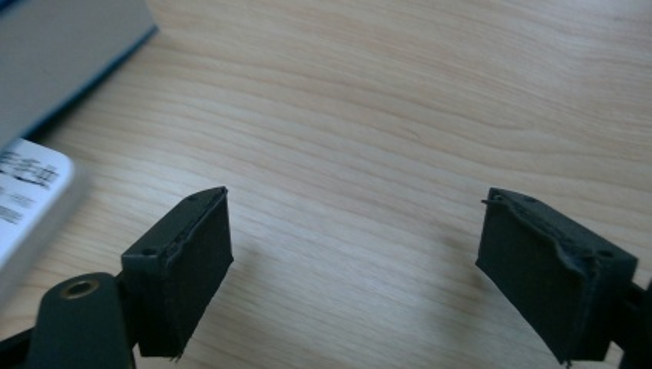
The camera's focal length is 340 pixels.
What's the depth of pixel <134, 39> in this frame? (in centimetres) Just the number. 14.7
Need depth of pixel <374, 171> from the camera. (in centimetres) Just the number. 12.2
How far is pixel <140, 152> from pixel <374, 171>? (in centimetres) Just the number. 8.9
